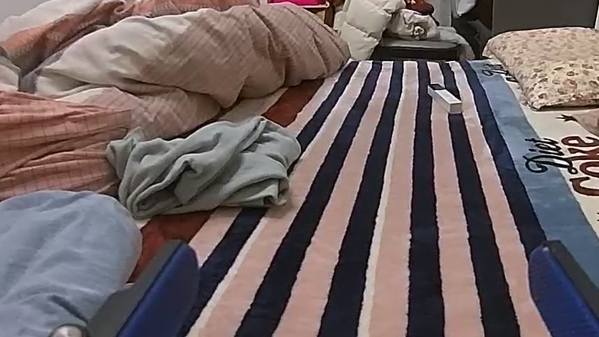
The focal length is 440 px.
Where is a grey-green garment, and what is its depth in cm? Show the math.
Location: (209, 166)
Endpoints: (201, 127), (211, 210)
Apparent size = sqrt((211 - 201)**2 + (210 - 127)**2) = 84 px
True size ~ 10.5 cm
Depth = focal length * true size / apparent size = 440 * 10.5 / 84 = 55.0 cm
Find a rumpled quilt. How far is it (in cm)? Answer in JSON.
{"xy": [94, 68], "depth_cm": 64.4}
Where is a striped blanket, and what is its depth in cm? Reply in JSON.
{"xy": [410, 283], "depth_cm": 40.3}
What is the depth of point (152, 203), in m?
0.499
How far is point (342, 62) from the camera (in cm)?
123.4
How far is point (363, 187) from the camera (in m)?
0.610
